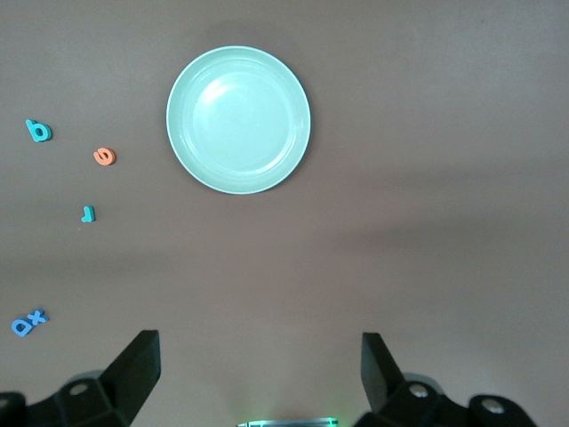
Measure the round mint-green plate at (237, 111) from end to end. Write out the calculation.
Actual size ≈ 19.9 cm
Edges: (238, 46), (238, 193)
Size in pixels = 193 - 46 = 147 px
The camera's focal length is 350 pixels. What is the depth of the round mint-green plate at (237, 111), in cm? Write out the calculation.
Distance from the camera = focal length × actual size / size in pixels = 350 × 19.9 / 147 = 47.4 cm
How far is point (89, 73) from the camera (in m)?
0.477
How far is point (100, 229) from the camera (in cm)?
54.5
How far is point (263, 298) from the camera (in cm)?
58.4
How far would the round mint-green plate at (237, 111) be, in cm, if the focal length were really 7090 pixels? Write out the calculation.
Distance from the camera = focal length × actual size / size in pixels = 7090 × 19.9 / 147 = 959.8 cm
